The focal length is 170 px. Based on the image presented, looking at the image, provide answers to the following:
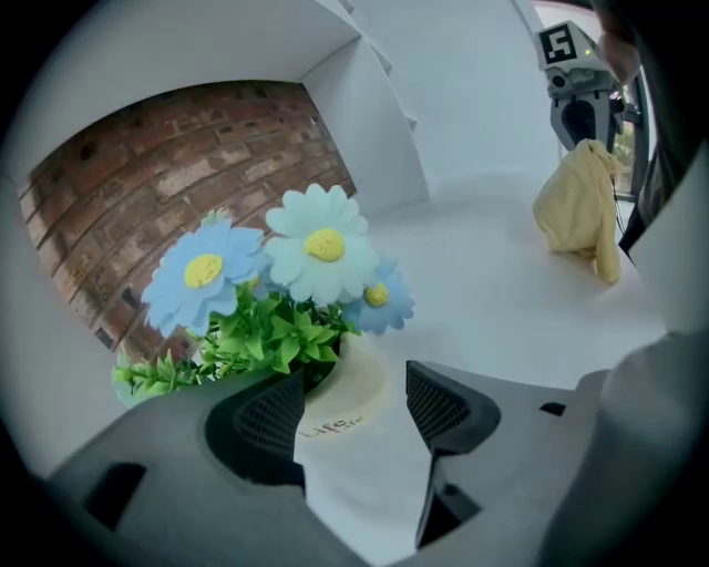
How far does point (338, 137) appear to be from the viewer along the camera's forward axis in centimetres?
42.1

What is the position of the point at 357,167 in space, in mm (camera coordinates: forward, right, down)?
(475, 7, -369)

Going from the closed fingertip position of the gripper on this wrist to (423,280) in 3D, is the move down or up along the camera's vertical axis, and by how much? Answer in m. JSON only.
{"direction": "up", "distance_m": 0.056}

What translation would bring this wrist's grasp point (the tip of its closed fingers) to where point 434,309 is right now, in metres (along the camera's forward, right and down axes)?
(0.081, 0.089, -0.020)

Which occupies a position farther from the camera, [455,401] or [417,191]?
[417,191]

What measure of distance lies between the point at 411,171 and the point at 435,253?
1.025 ft

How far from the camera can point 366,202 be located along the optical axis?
54.9cm

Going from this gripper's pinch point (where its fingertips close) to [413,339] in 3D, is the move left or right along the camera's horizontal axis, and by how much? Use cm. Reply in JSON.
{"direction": "right", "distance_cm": 5.7}

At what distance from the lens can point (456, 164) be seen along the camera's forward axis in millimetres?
530

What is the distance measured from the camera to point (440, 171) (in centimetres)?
57.3

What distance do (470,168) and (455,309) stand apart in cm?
68.8

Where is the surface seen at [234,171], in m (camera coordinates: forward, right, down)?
(0.288, -0.273, -0.253)

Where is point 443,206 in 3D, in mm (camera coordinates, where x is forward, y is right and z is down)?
(384, 231, -198)

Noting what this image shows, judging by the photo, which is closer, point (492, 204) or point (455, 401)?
point (455, 401)

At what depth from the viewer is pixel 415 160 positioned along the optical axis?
1.275 feet

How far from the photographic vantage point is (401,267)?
27.4 cm

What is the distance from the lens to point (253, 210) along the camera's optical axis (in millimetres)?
337

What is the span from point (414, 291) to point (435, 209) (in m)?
0.285

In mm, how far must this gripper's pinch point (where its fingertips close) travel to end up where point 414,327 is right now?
97

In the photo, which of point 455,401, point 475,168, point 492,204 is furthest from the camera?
point 475,168

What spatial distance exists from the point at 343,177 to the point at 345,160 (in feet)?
0.456

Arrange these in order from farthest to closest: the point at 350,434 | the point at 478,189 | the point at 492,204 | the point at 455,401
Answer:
the point at 478,189
the point at 492,204
the point at 350,434
the point at 455,401

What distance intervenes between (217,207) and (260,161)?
172mm

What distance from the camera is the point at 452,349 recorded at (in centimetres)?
14.8

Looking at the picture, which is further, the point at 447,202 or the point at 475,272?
the point at 447,202

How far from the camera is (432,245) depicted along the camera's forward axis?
0.284m

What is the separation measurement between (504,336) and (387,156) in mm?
510
